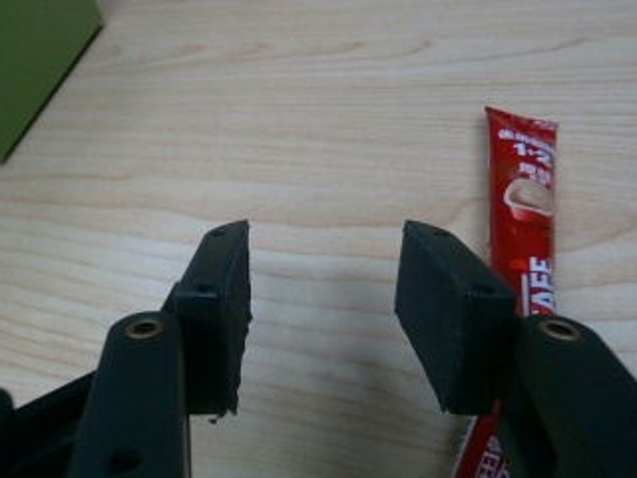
* **line length the single red coffee sachet at (520, 239) to the spot at (409, 281):** 3 cm.
* **depth at the spot at (174, 26):** 24 cm.
* **straight-line distance the spot at (305, 218) to the spot at (20, 371):** 11 cm.
